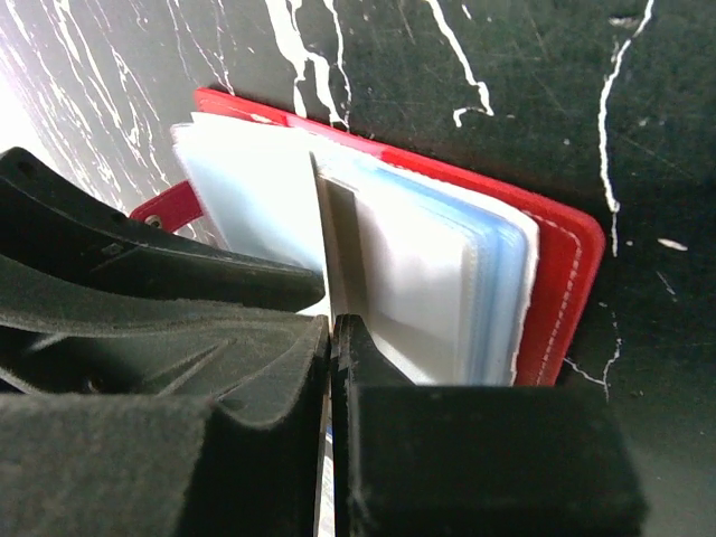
### From where the camera stands, is pixel x=375, y=119 or pixel x=668, y=320 closer?
Pixel x=668, y=320

### In this photo, does pixel x=619, y=121 lie less than 42 mm from the point the shot was taken from? Yes or no?
No

### Check whether the distance from the camera to pixel x=618, y=384 is below 300 mm. Yes or no?
Yes

